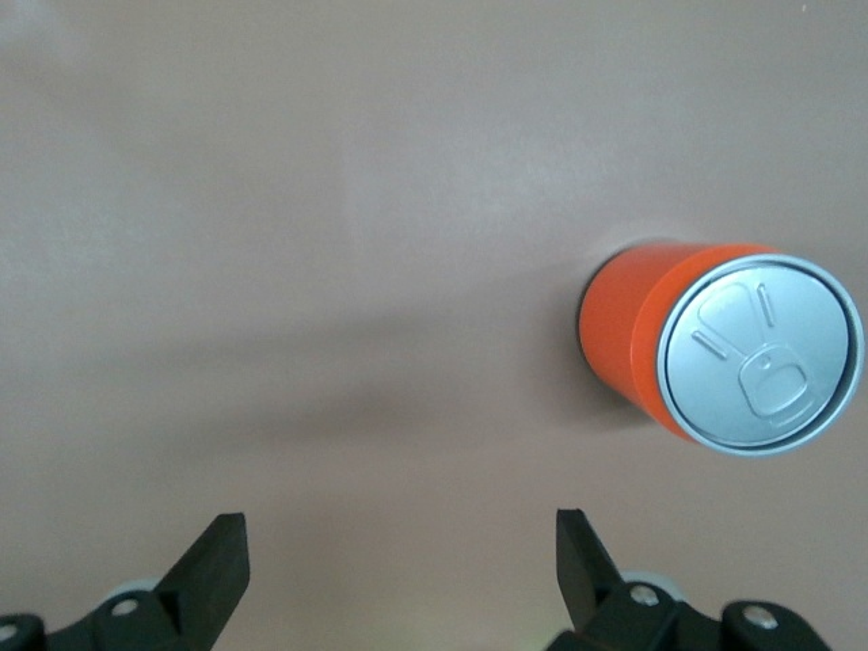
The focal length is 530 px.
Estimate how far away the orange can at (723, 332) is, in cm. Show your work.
Real span ≈ 16.4 cm
Opposite edges: (686, 437), (755, 244)
Apparent span = √((755 − 686)² + (437 − 244)²) = 205 px
Distance = focal length × real span / apparent span = 530 × 16.4 / 205 = 42.4 cm
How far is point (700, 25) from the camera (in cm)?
55.9
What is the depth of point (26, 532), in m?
0.660
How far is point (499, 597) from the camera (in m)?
0.677
